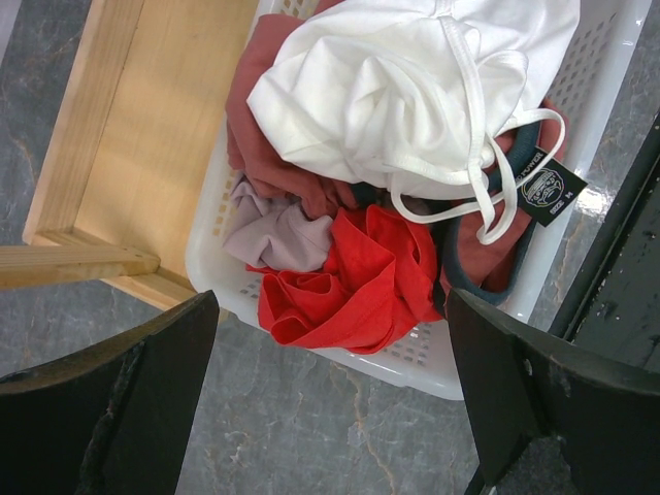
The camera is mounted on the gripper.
Tell me how far it is between the white perforated plastic basket near <592, 91> and the white garment near <413, 84>. 15cm.
How much deeper does the white perforated plastic basket near <592, 91> sit in the image than the white garment near <413, 84>? 6cm.
For this image, determine the depth of the point at <473, 20>. 26cm.
The point at <565, 197> or the point at <179, 331>: which one is nearer the camera? The point at <179, 331>.
Along the viewing direction, how far away is the point at <39, 48>? 49cm.
From where this photo was taken, how far away is the point at <331, 323>? 27cm.
Camera-to-point at <322, 193> range? 31cm.
